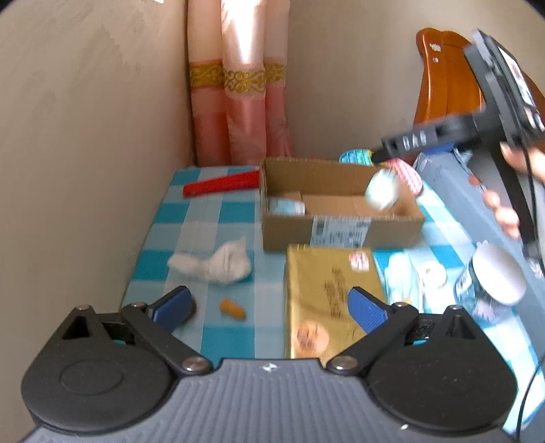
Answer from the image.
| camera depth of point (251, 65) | 42.0 cm |
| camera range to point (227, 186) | 43.6 cm |
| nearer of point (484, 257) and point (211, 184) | point (484, 257) |
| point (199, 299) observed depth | 27.6 cm |
